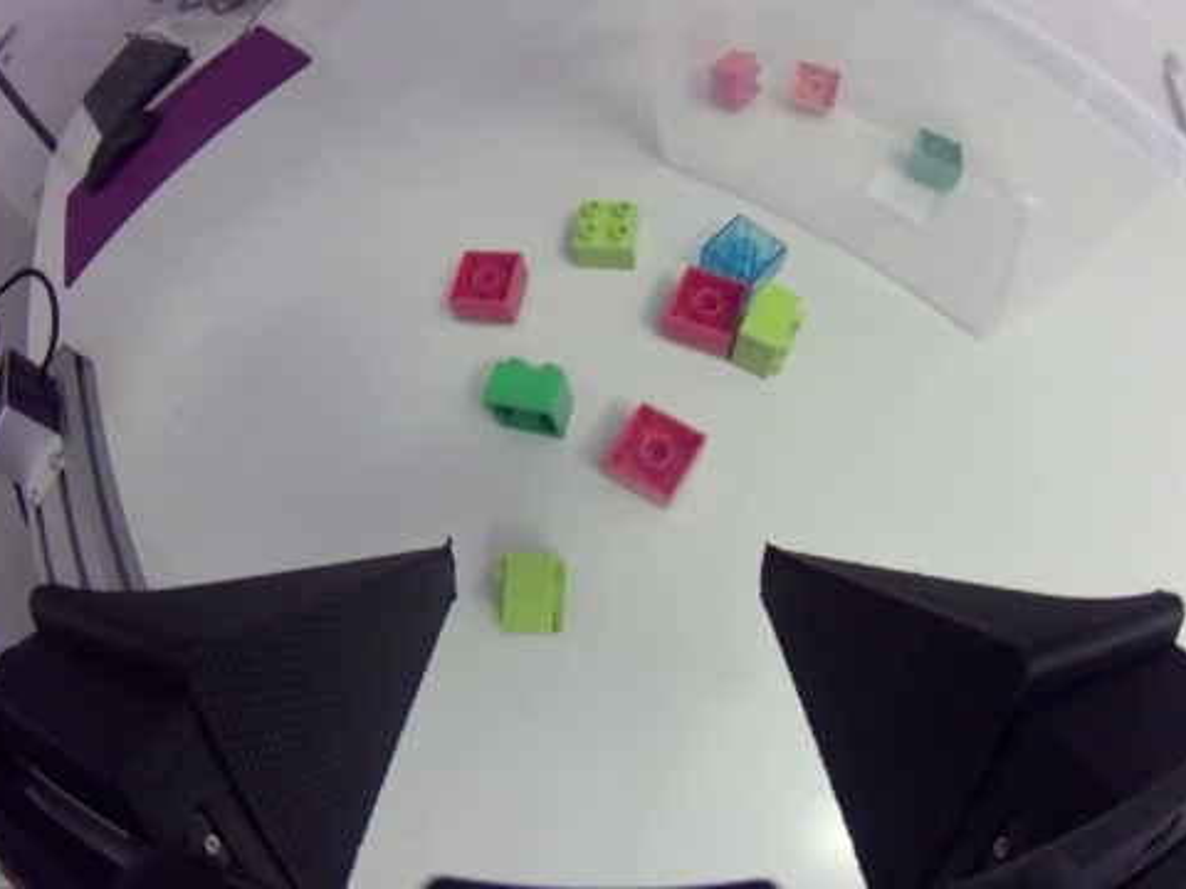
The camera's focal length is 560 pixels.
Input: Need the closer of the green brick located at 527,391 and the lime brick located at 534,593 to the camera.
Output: The lime brick.
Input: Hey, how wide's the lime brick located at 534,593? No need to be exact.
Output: Around 26 mm.
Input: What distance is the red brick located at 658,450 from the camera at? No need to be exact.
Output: Around 237 mm.
